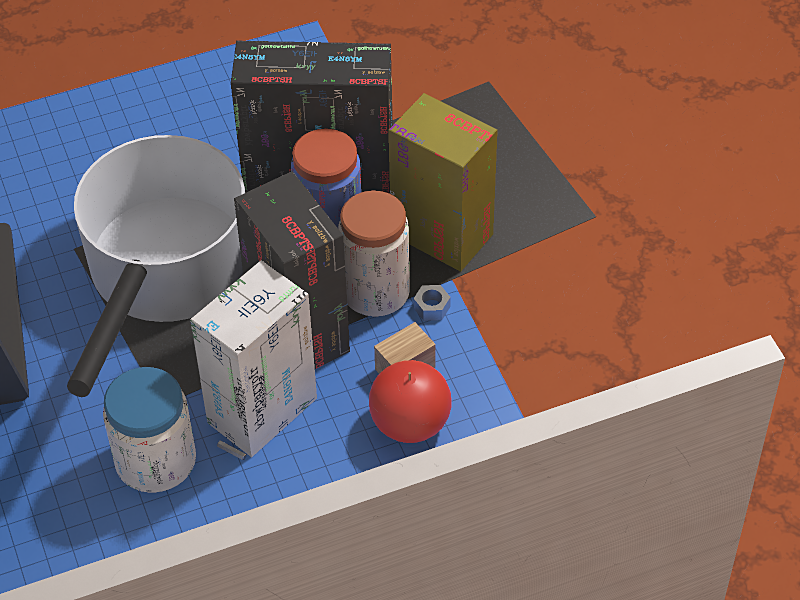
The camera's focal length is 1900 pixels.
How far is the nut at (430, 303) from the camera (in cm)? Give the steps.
Actual size ≈ 3.5 cm
Edges: (414, 303), (449, 303)
Apparent size = 449 − 414 = 35 px
Depth = focal length × actual size ÷ apparent size = 1900 × 3.5 ÷ 35 = 190.0 cm
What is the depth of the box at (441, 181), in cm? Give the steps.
Actual size ≈ 10.4 cm
Edges: (390, 180), (494, 184)
Apparent size = √((494 − 390)² + (184 − 180)²) = 104 px
Depth = focal length × actual size ÷ apparent size = 1900 × 10.4 ÷ 104 = 190.0 cm
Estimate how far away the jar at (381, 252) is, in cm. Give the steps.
Actual size ≈ 6.3 cm
Edges: (344, 254), (408, 252)
Apparent size = √((408 − 344)² + (254 − 252)²) = 64 px
Depth = focal length × actual size ÷ apparent size = 1900 × 6.3 ÷ 64 = 187.0 cm
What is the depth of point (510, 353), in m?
2.766
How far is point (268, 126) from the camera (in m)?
1.883
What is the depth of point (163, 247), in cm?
196.7
